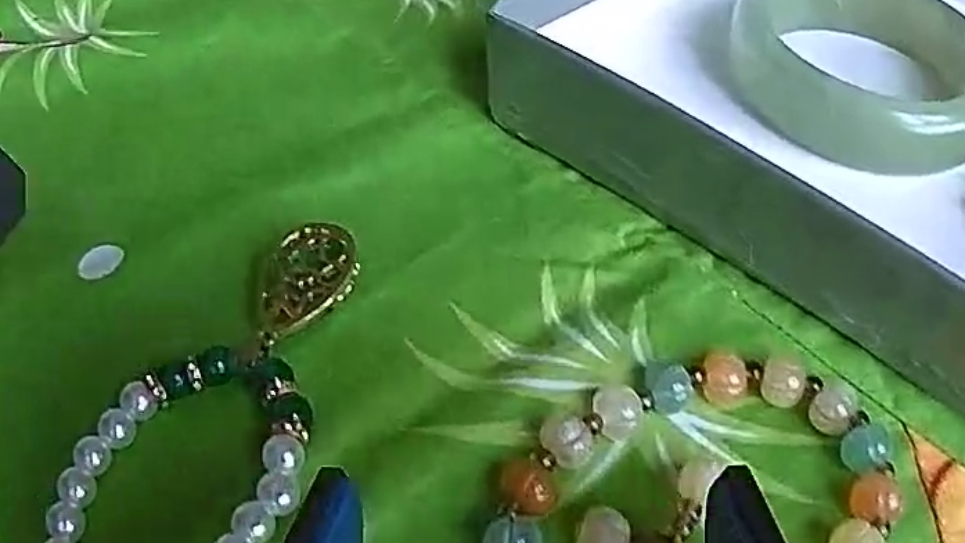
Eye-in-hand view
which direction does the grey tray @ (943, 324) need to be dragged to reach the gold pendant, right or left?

left

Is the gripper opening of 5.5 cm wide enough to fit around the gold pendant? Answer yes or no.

yes

